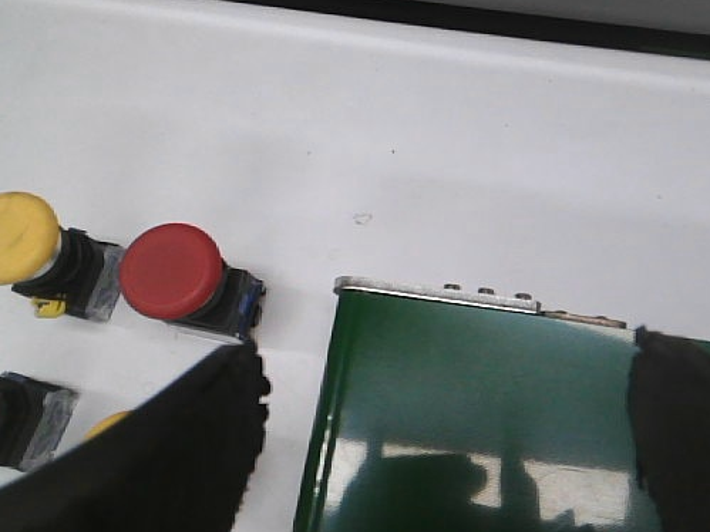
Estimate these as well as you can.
(1) If you extend the line from the red button seen at <171, 272> through the yellow button seen at <20, 235> beyond the yellow button seen at <20, 235>, does it keep heading left or right horizontally?
Solution: left
(2) Wiping the photo from its left edge toward its right edge, which gets reached sooner, the red button seen at <171, 272> or the dark button seen at <10, 413>?
Solution: the dark button
(3) If the dark button seen at <10, 413> swapped spots with whatever lies at the centre of the frame, would the centre item head left or right?
Solution: left
(4) To get the yellow button seen at <20, 235> out of the picture by the longest sideways route, do I slide it right or left?
Solution: right
(5) If you slide a card upward over the picture from the bottom, which of the red button seen at <171, 272> or the dark button seen at <10, 413> disappears later?
Solution: the red button
